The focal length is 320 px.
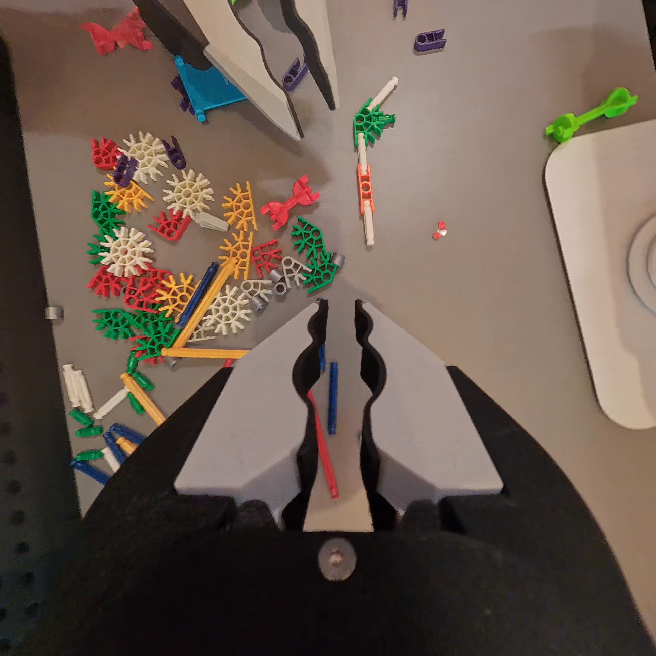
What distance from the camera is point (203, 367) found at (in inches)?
10.06

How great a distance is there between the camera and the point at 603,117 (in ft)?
0.82

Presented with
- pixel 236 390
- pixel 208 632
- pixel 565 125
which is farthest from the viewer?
pixel 565 125

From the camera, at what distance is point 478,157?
0.25 m

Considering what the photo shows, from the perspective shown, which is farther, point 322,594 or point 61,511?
point 61,511

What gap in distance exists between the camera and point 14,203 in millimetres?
258

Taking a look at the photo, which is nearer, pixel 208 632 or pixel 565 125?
pixel 208 632

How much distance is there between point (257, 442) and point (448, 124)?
28.2 cm

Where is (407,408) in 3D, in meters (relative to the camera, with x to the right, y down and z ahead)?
(0.020, 0.020, 0.079)

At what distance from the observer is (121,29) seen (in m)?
0.26

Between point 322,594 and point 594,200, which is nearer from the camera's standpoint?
point 322,594

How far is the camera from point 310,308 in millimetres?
121

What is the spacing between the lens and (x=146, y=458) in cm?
6.9

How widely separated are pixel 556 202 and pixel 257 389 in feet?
0.90

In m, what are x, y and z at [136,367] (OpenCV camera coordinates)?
(-0.148, 0.031, 0.256)

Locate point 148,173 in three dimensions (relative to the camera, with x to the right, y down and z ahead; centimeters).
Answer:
(-14.0, -12.0, 26.3)

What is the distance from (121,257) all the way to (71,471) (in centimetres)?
16.8

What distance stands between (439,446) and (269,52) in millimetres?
321

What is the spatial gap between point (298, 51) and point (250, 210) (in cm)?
13.5

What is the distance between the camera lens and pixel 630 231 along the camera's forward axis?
239 millimetres

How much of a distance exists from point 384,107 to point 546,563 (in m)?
0.30

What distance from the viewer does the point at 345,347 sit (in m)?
0.25

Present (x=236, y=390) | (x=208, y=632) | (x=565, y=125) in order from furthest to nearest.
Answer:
(x=565, y=125) > (x=236, y=390) > (x=208, y=632)
